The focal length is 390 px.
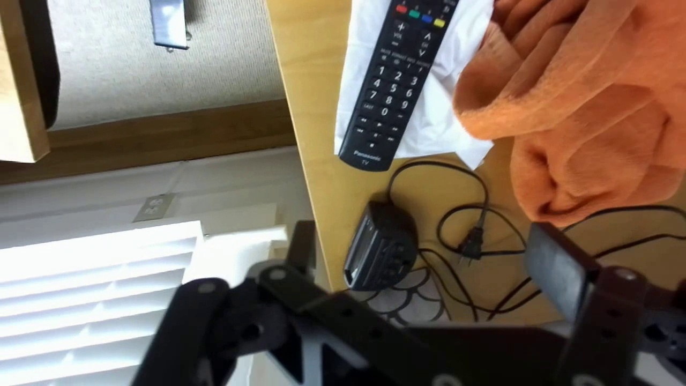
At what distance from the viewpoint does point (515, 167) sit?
36.8 centimetres

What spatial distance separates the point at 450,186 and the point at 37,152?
1.352ft

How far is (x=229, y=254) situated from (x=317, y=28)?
514 mm

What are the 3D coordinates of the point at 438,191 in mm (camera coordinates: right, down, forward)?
(96, -3, 408)

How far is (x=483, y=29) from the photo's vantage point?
30.7cm

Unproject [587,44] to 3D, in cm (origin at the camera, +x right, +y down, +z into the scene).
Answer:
(13.6, -8.5, 22.2)

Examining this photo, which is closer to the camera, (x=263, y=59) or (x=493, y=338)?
(x=493, y=338)

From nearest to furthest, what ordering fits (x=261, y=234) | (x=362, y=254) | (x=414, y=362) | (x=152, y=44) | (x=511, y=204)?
(x=414, y=362)
(x=362, y=254)
(x=511, y=204)
(x=261, y=234)
(x=152, y=44)

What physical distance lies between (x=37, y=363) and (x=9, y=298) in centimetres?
18.7

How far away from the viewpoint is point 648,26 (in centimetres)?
26.0

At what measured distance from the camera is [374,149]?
0.35 metres

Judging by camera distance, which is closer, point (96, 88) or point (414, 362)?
point (414, 362)

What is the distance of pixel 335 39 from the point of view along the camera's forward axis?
32.1 centimetres

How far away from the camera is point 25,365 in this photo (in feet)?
1.67

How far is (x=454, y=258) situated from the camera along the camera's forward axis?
455 millimetres

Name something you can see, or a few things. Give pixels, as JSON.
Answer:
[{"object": "cord", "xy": [487, 199]}]

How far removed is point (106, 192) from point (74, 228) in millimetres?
163

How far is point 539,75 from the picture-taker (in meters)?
0.24
